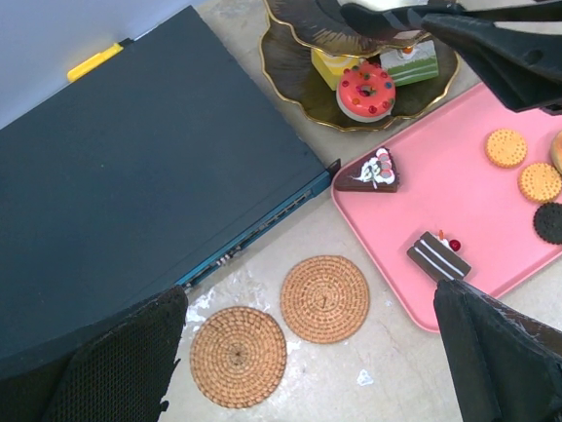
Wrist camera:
Prompt: Tell me how far into the scene the pink tray near 466,196 sits, measured from the camera.
Response: 46.5 centimeters

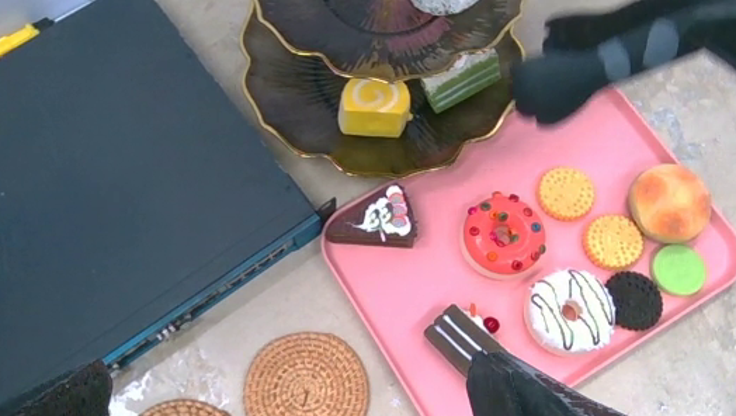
Prompt: Tell me how far into the scene the yellow roll near 375,104 sits, measured from the camera.
Response: 51.4 centimeters

